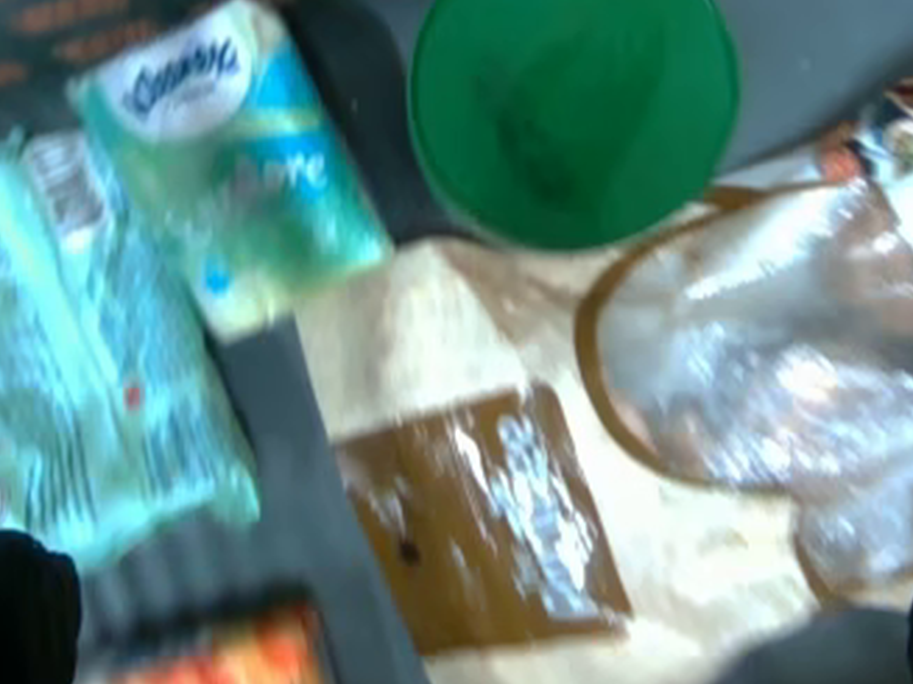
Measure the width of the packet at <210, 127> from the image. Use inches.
2.1 in.
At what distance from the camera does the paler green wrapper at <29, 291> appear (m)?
0.235 m.
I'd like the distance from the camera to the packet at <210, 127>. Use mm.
220 mm.
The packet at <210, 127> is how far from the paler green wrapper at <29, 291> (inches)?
2.7 in.
